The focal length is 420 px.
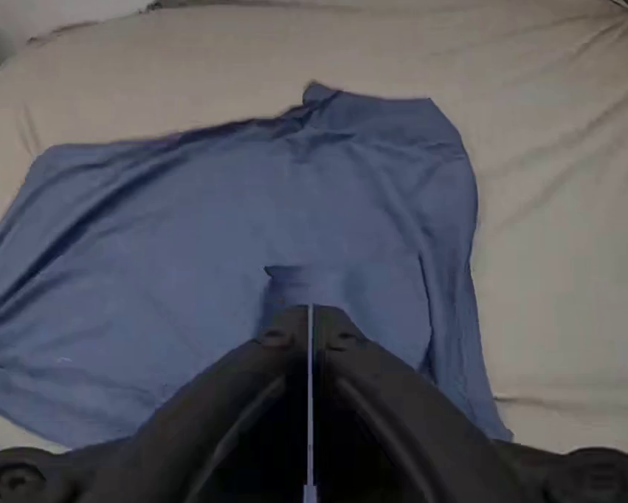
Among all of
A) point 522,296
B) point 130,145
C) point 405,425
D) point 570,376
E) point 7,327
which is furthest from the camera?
point 130,145

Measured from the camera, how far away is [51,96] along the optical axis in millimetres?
822

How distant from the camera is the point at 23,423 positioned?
1.094 feet

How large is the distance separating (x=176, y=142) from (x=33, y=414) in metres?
0.42

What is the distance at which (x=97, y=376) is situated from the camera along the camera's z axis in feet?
1.20

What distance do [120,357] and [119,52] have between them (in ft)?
2.90

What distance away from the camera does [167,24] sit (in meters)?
1.02

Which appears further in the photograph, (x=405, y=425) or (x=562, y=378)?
(x=562, y=378)

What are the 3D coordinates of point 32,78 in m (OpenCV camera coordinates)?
(-0.812, -0.440, 0.946)

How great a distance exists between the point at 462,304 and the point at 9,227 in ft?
1.98

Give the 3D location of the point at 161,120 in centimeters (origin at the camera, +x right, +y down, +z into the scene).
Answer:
(-25.7, -21.1, 64.7)

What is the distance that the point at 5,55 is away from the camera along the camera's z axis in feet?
4.59

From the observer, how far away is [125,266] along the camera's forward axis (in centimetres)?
44.7

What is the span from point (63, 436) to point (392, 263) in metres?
0.35

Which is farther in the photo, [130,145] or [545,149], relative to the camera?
[130,145]

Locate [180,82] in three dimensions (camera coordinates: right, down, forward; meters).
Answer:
(-0.261, -0.316, 0.735)

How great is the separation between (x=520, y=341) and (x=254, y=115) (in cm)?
47.7

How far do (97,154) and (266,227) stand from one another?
35.7 cm

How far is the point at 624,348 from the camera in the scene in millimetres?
301

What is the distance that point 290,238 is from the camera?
0.44 metres

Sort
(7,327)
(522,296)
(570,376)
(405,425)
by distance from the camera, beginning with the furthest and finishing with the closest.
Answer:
1. (7,327)
2. (522,296)
3. (570,376)
4. (405,425)

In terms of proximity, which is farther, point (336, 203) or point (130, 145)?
point (130, 145)

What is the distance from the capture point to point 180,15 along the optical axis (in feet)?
3.46
